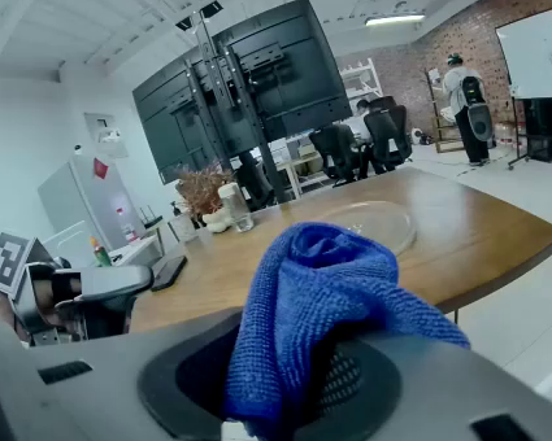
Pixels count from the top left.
[request] Where in the image can you see a bunched blue cloth? It may not be in the frame, in which case answer "none".
[reply] (x=314, y=311)
[request] Tell me which of the surface at (x=416, y=213) and the surface at (x=299, y=56) is more distant from the lens.
[reply] the surface at (x=299, y=56)
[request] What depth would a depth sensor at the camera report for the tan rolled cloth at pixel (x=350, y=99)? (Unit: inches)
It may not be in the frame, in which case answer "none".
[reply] none
